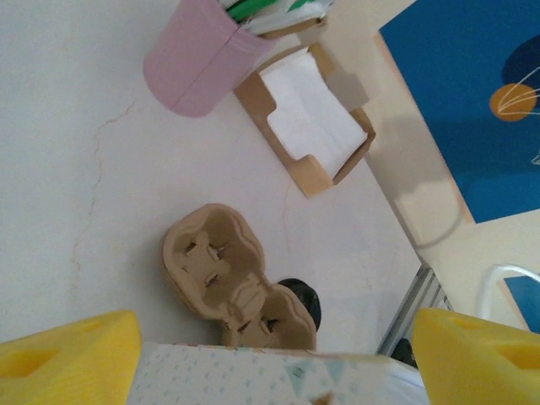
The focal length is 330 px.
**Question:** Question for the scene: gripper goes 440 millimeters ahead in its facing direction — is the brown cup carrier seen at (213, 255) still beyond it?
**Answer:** Nope.

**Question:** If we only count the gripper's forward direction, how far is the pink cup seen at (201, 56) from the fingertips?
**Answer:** Approx. 306 millimeters.

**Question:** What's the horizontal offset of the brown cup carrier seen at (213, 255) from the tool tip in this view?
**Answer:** Close to 68 millimeters left.

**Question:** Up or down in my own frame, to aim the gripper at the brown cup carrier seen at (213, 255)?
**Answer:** It's down in the gripper's frame.

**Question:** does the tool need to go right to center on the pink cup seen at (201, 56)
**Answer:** Nope.

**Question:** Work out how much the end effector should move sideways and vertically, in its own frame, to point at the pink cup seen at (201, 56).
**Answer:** It's 76 millimeters left and 59 millimeters up in the gripper's frame.

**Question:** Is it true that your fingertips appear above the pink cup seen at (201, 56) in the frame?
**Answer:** Nope.

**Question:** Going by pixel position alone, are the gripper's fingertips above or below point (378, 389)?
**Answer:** The gripper's fingertips appear above point (378, 389) in the shot.

